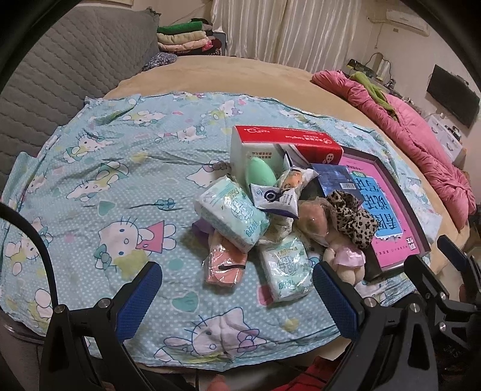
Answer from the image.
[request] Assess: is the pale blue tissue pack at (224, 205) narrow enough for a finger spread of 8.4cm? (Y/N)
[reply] Y
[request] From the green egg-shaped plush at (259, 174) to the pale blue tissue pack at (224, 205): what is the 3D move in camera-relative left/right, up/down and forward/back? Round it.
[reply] left: 4cm, down: 4cm and back: 5cm
